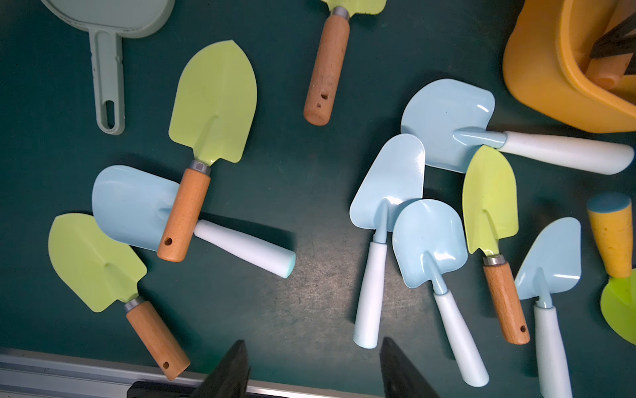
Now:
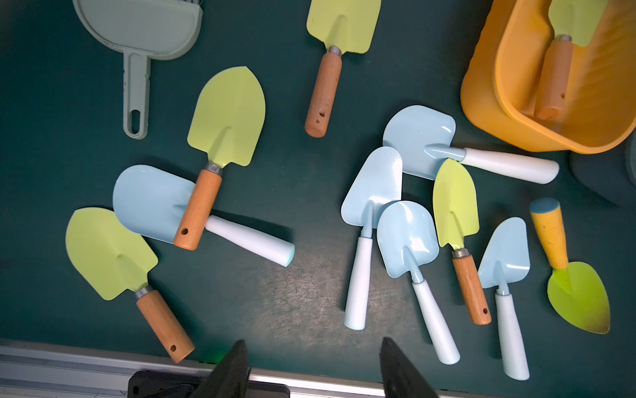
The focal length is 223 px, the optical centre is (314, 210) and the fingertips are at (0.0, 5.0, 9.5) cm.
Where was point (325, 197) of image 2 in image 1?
[331, 195]
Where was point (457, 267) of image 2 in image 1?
[490, 277]
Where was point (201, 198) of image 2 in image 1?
[185, 202]
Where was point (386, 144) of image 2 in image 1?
[404, 130]
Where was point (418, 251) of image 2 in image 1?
[442, 258]
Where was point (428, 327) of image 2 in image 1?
[451, 343]
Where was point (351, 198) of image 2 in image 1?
[362, 196]
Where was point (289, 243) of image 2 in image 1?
[289, 251]
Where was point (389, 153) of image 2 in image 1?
[409, 141]
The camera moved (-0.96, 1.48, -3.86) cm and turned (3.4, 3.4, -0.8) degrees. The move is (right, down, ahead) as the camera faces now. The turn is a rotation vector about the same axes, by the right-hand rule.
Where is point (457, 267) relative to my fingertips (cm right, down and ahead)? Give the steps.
Match in image 1: (490, 277)
Lens distortion: small
Corrected for the turn = (490, 277) rotated by (-3.4, -3.4, 0.8) degrees = (472, 291)
Shift in y = 291 - 267 = 24 px
Pixels from centre = 291 - 210 = 81 px
Depth = (focal length * move down - pixels from centre * move ahead) / shift = (223 * 1.48 - 81 * (-3.86)) / 24 = (330.04 - (-312.66)) / 24 = 642.7 / 24 = 26.8 cm
Right of the camera: about 17.3 cm
Down from the camera: about 6.5 cm
Offset = (right, down, depth) - fingertips = (17.3, 6.5, 26.8) - (0.0, 5.0, 9.5) = (17.3, 1.5, 17.3) cm
Between the fingers? no
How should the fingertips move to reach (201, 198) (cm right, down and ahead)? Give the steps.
Match in image 1: (185, 202)
Lens distortion: small
Corrected for the turn = (185, 202) rotated by (-3.4, -3.4, 0.8) degrees = (167, 213)
Shift in x = 167 - 201 = -34 px
Pixels from centre = 167 - 314 = -147 px
Depth = (focal length * move right - pixels from centre * move ahead) / shift = (223 * (-0.96) - (-147) * (-3.86)) / (-34) = (-214.08 - 567.42) / (-34) = -781.5 / (-34) = 23.0 cm
Right of the camera = (x - centre x) * depth / focal length = (201 - 314) * 23.0 / 223 = -11.7 cm
Down from the camera = (y - centre y) * depth / focal length = (198 - 210) * 23.0 / 223 = -1.2 cm
Offset = (right, down, depth) - fingertips = (-11.7, -1.2, 23.0) - (0.0, 5.0, 9.5) = (-11.7, -6.2, 13.5) cm
Between the fingers? no
